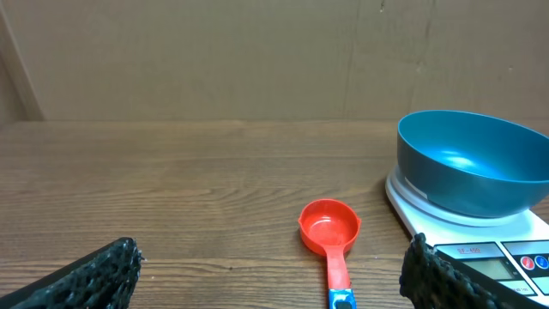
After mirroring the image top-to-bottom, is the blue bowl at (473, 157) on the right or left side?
right
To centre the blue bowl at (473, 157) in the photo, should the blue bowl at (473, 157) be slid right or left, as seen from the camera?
left
